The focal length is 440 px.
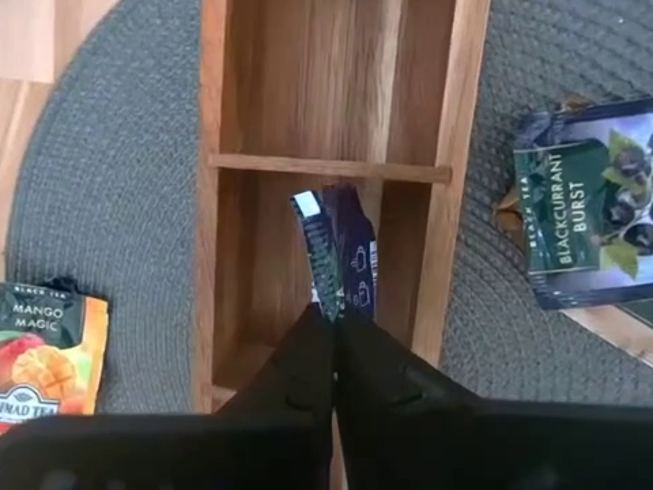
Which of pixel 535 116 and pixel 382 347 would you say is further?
pixel 535 116

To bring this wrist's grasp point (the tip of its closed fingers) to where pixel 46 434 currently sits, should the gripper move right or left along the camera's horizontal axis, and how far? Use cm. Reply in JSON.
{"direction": "left", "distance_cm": 2.2}

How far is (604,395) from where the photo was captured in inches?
6.80

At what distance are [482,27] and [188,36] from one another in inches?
4.74

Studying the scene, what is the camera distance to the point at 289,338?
0.083m

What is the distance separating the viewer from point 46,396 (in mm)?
196

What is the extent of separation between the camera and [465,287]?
17.4 cm

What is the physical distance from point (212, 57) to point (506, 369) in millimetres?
154

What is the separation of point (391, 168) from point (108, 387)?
180 mm

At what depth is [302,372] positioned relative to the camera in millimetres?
69

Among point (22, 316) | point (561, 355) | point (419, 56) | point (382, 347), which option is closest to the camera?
point (382, 347)

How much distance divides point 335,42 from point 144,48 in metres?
0.083

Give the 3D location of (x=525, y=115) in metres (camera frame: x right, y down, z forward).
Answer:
(0.069, -0.045, 0.161)

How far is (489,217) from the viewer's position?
16.9 cm

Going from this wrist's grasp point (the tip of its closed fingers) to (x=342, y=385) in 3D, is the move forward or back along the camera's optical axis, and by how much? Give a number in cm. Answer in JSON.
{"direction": "back", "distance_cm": 2.4}

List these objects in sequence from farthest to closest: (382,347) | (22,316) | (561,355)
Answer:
(22,316) > (561,355) > (382,347)

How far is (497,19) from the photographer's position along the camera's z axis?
0.518ft

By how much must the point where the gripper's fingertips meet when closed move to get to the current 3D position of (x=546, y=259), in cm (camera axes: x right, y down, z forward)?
(7.2, -1.4, 4.3)

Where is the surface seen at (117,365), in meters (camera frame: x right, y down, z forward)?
(-0.103, 0.059, 0.208)

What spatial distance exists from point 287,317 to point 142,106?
0.361 feet

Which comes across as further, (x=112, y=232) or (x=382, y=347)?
(x=112, y=232)

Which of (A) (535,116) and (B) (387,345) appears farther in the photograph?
(A) (535,116)

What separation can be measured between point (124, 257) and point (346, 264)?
0.131 meters

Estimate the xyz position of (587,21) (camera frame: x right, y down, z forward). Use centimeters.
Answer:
(8.6, -7.4, 15.4)

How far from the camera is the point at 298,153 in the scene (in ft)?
0.544

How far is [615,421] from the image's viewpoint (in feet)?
0.122

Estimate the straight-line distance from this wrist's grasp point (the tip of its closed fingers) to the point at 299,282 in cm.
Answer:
6.7
